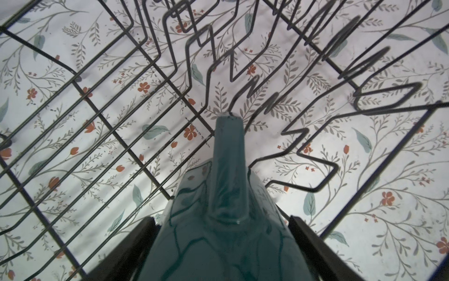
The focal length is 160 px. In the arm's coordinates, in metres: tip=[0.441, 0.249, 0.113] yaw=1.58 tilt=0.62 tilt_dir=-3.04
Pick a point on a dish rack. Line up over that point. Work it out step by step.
Dish rack: pixel (286, 9)
Where the gripper would land: (221, 226)
Offset right in the picture ~ 0.082 m
Offset up in the picture ~ 0.225 m
Picture right, in the arm's axes = (cos(yaw), sin(yaw)) = (cos(1.58), sin(1.58)) = (-0.009, 1.000)
Picture up, in the arm's axes = (-sin(yaw), cos(yaw)) = (-1.000, -0.009)
Move = offset right * picture right + offset up * picture up = 0.082 * (-0.009, 1.000) + 0.225 * (-1.000, -0.009) = (-0.226, 0.080) m
New position = tip + move = (0.441, 0.249) + (-0.226, 0.080) = (0.215, 0.329) m
Length of the move = sqrt((-0.226)**2 + 0.080**2) = 0.240 m
Lined up already (within 0.02 m)? 0.240 >= 0.02, so no
